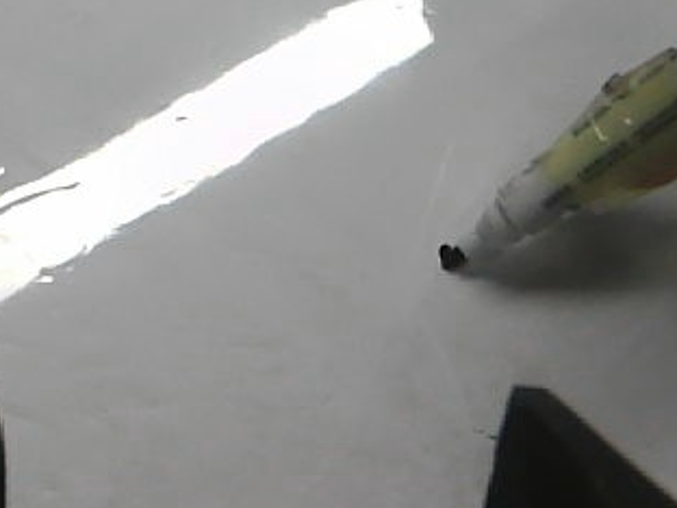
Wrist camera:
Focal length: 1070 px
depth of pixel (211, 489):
278 mm.
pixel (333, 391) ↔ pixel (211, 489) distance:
41 mm.
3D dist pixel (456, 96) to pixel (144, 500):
150 mm.
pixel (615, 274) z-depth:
318 mm.
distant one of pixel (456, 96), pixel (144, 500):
Pixel (456, 96).
